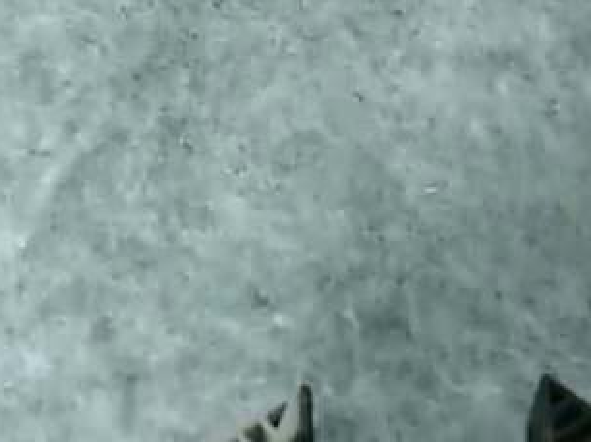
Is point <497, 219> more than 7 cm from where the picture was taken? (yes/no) yes
